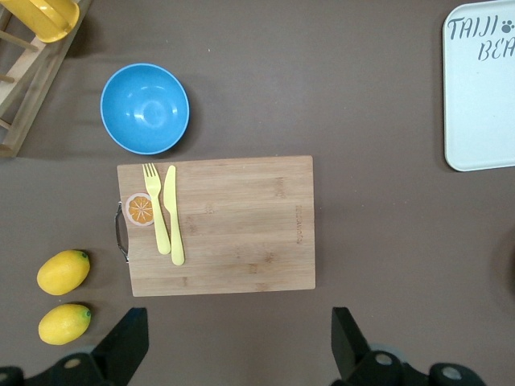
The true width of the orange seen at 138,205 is 1.8 inches.
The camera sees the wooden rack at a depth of 18.0 inches.
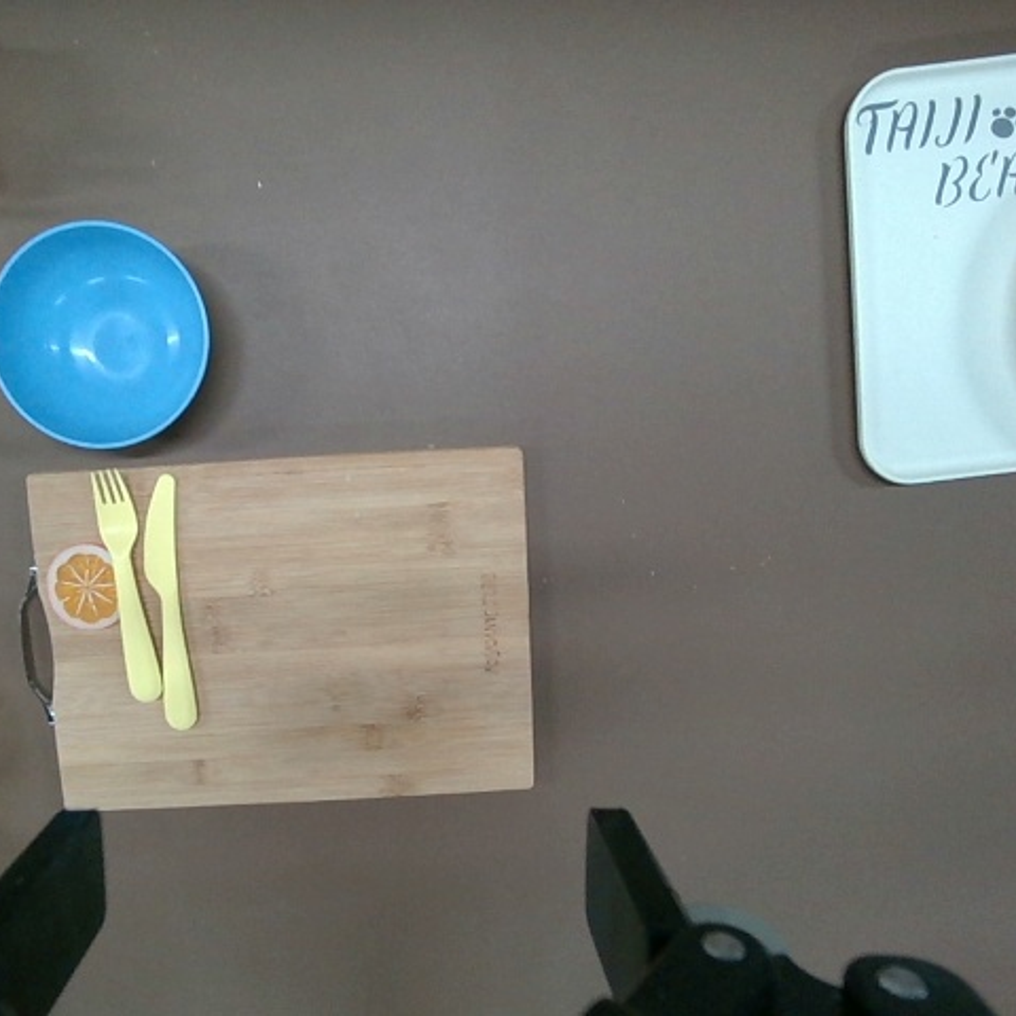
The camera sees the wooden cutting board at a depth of 21.6 inches.
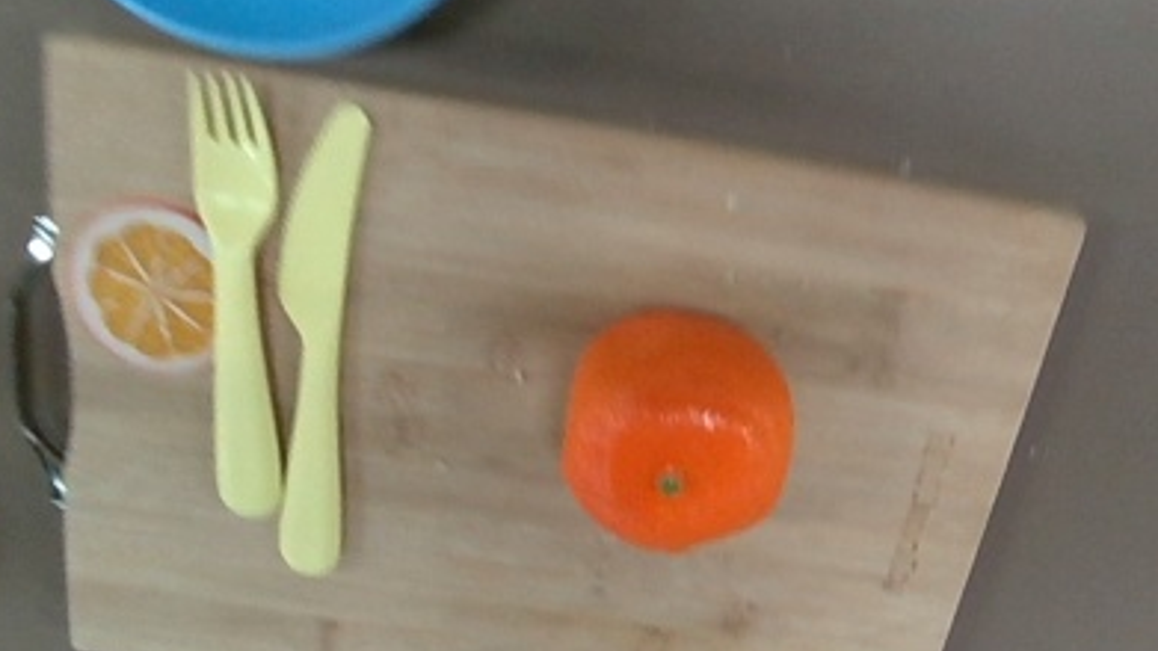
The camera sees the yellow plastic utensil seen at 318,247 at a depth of 14.5 inches.
